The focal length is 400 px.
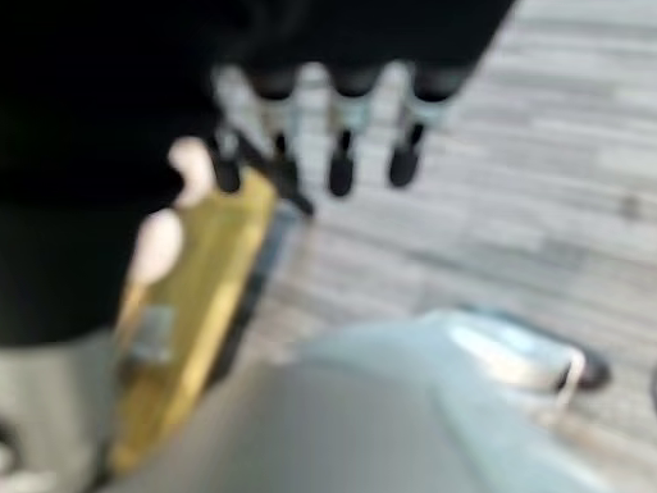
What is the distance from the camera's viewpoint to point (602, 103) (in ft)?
2.071

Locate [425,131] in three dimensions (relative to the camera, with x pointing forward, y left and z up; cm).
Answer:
(12.5, -3.0, 3.5)

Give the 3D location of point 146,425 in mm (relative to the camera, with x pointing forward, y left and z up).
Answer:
(618, 282, -278)

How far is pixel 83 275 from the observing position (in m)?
0.086

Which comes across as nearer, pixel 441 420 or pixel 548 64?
pixel 441 420

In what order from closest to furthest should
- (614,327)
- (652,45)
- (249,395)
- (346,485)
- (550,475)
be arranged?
1. (346,485)
2. (249,395)
3. (550,475)
4. (614,327)
5. (652,45)

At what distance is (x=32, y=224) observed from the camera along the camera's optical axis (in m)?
0.072

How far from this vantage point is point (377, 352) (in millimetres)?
185

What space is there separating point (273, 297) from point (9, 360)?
1.991 feet

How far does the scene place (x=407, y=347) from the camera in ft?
0.642

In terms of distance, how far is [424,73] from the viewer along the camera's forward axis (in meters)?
0.094

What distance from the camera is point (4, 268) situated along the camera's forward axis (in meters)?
0.079

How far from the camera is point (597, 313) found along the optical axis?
56.0cm

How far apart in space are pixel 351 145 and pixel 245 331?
2.092ft

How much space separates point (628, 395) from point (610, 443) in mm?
69

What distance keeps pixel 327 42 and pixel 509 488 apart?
17.4 centimetres

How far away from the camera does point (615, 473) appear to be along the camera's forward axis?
52.2 cm

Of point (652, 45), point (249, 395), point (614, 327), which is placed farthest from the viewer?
point (652, 45)

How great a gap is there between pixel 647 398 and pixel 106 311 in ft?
2.211

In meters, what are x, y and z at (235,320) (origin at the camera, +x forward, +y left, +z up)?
(0.740, 0.172, -0.137)

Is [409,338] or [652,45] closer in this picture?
[409,338]

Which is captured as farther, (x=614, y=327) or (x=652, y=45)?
(x=652, y=45)
